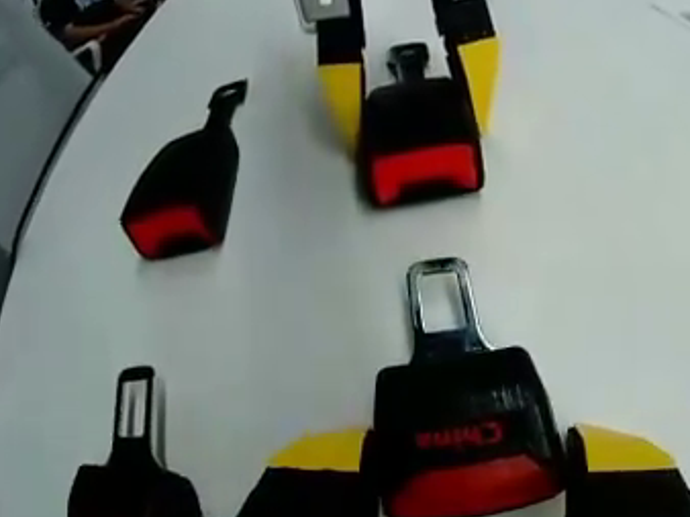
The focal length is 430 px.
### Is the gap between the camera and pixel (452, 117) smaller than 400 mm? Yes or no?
yes

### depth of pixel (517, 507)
9 cm

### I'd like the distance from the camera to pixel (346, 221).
19 cm

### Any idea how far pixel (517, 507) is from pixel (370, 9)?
40 cm

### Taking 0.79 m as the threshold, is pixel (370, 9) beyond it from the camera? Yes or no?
no

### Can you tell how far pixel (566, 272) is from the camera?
15 cm

